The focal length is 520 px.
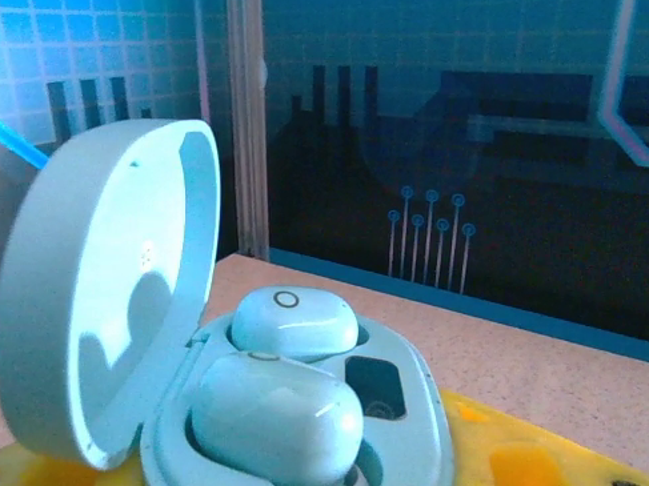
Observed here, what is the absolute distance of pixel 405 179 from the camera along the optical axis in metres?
0.738

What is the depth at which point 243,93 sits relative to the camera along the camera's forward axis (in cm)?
80.7

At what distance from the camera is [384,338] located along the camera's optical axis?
8.8cm

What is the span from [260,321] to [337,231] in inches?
29.50

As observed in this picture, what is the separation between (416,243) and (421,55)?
0.259 meters

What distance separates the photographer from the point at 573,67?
0.591m

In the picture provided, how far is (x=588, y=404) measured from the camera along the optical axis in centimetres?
51.6

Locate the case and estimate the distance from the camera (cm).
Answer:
[425, 474], 5.8 cm

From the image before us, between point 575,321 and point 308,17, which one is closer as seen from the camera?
point 575,321

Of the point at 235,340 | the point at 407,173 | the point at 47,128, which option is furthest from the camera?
the point at 407,173

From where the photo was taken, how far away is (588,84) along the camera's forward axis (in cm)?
58.9

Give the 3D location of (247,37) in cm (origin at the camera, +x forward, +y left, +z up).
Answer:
(77.1, 11.7, 31.1)

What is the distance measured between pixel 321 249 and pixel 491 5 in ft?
1.405

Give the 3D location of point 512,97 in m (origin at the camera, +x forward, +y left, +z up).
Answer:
(0.633, -0.225, 0.175)

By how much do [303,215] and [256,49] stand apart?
10.58 inches

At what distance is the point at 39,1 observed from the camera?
1.746 ft

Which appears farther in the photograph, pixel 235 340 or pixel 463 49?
pixel 463 49

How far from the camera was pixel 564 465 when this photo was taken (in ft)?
0.212
